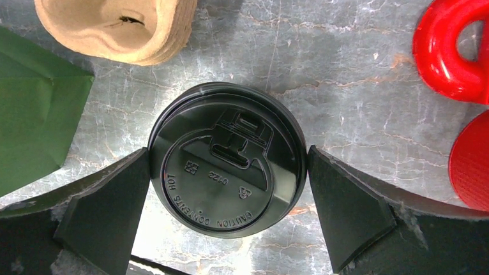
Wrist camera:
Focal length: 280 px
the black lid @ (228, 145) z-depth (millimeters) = 137
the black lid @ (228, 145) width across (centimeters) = 8
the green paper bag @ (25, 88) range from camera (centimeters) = 20
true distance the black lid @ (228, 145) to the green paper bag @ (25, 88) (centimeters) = 16
